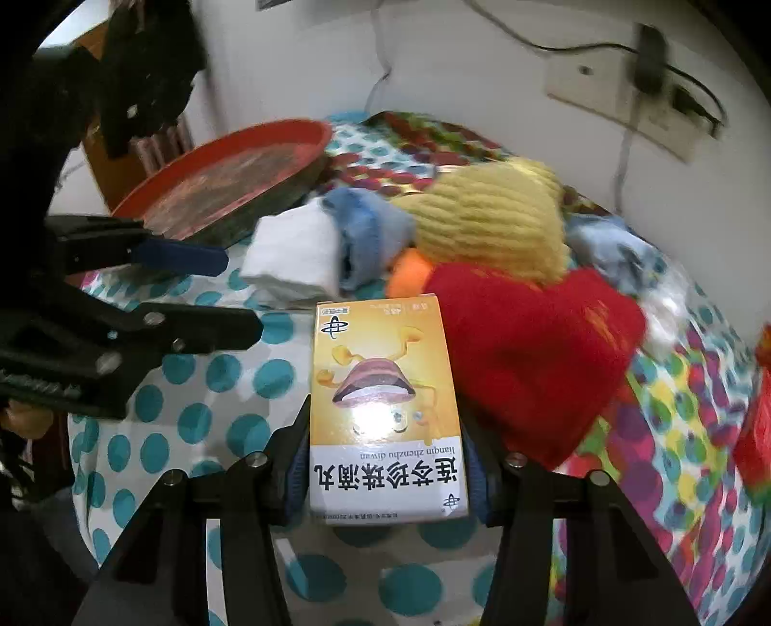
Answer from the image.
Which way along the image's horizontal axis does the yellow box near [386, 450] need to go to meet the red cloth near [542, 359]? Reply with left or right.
Right.
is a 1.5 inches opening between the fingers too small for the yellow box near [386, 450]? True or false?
True.
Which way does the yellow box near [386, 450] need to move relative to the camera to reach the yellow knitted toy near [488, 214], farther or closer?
Farther.
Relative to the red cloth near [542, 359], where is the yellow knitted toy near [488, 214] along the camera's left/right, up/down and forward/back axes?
Left: 0.1 inches, up: 2.6 inches, forward: 1.5 inches.
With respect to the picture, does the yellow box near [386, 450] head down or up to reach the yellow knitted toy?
Up.
